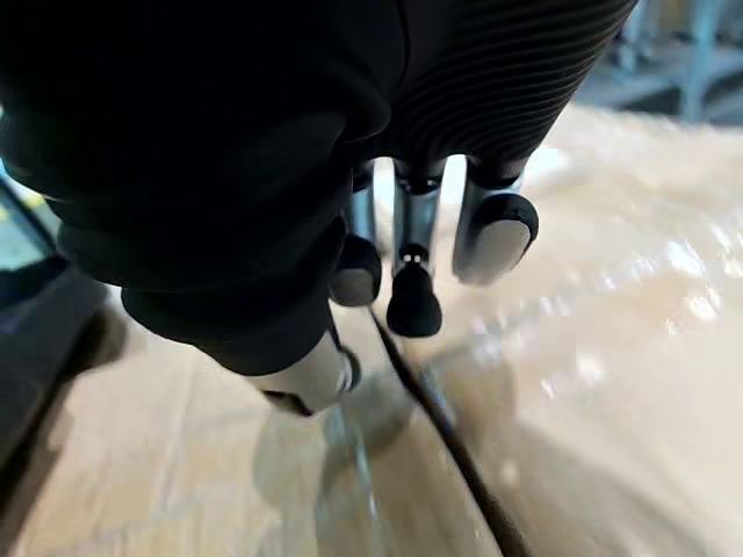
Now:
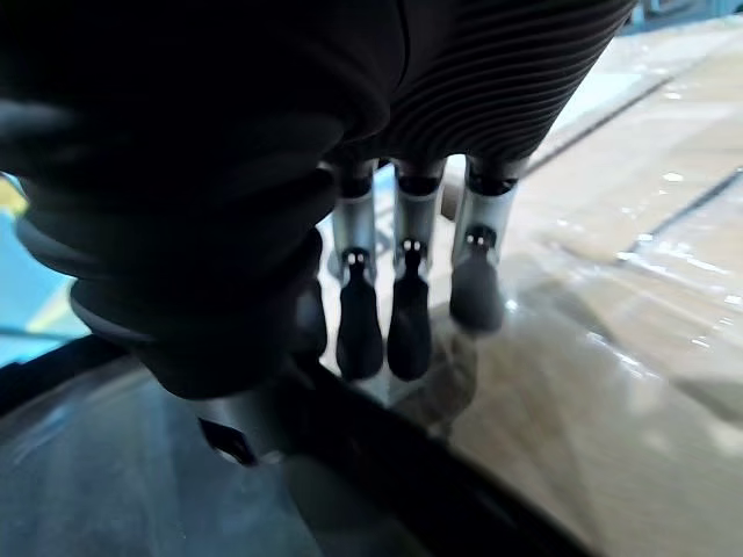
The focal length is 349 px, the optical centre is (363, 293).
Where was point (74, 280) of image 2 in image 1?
on the gripper
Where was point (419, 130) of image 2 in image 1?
on the gripper
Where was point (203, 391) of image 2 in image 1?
on the gripper
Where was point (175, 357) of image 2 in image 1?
on the gripper
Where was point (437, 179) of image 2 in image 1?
on the gripper
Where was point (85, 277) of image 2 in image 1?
on the gripper
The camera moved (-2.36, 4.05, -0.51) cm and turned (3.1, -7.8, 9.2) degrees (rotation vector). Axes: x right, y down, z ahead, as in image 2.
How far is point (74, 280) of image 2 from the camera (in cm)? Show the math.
In image 1: it moves with the camera, so can't triangulate
Estimated depth ~ 6.1 cm
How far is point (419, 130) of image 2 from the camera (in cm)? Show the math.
In image 1: it moves with the camera, so can't triangulate
Estimated depth ~ 8.1 cm
